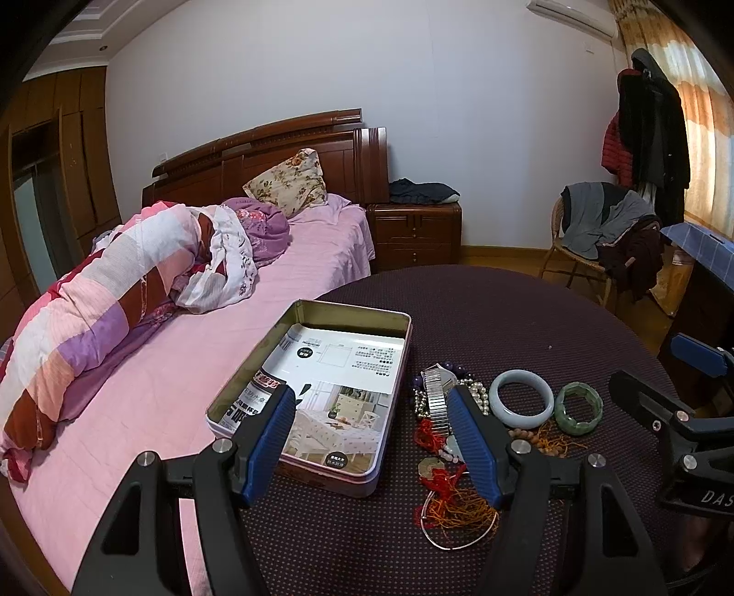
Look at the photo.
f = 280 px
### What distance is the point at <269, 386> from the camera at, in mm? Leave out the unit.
284

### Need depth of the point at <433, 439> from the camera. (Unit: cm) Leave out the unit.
22.5

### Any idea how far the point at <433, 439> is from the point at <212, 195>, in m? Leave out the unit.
2.054

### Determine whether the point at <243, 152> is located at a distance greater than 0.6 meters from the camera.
yes

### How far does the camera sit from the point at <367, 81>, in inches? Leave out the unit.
53.8

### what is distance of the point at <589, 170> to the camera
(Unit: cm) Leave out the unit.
145.0

